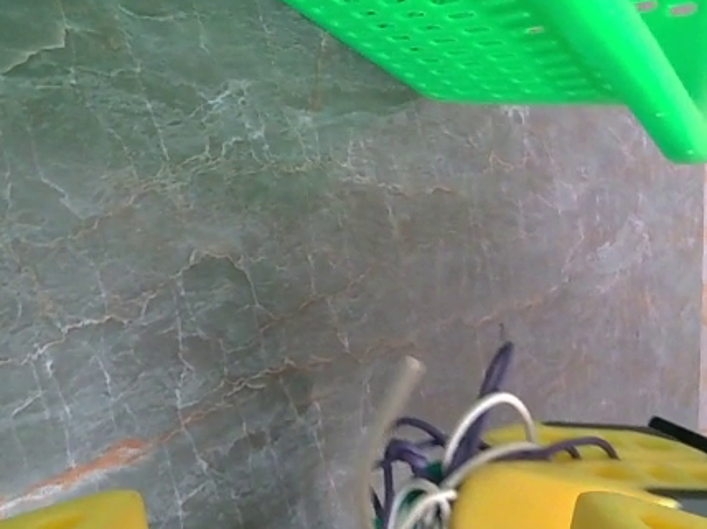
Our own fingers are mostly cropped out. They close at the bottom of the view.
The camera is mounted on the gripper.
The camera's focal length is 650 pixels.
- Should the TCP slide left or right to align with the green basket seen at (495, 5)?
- Right for the green basket seen at (495, 5).
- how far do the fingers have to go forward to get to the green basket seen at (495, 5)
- 8.9 centimetres more.
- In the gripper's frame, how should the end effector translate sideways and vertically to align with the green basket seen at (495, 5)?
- Go 3.0 centimetres to the right and 6.5 centimetres up.
